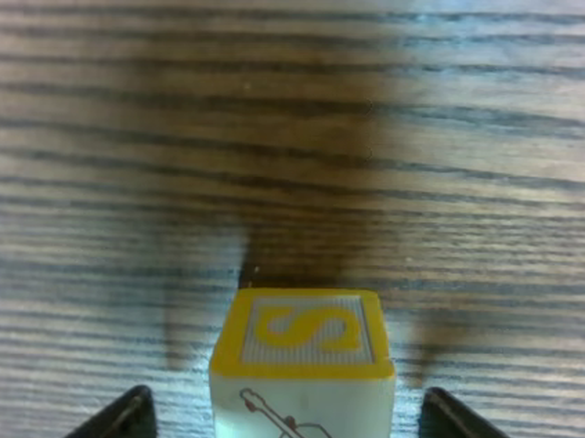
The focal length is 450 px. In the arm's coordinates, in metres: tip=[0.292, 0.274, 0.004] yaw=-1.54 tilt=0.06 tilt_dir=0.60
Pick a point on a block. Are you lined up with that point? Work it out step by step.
Block: pixel (303, 379)
Where the gripper would land: (284, 411)
Offset right in the image ≈ 0.004 m
Offset up in the image ≈ 0.022 m
Image right, in the arm's axes = (cos(yaw), sin(yaw)) = (cos(-1.54), sin(-1.54)) = (0.031, -1.000)
Image up, in the arm's axes = (-sin(yaw), cos(yaw)) = (1.000, 0.031)
Move = offset right · image right + offset up · image up = 0.004 · (0.031, -1.000) + 0.022 · (1.000, 0.031) = (0.022, -0.003) m
New position = tip + move = (0.292, 0.274) + (0.022, -0.003) = (0.314, 0.271) m
Distance to move = √(0.022² + (-0.003)²) = 0.022 m
Lined up (within 0.02 m)? 0.022 ≥ 0.02, so no
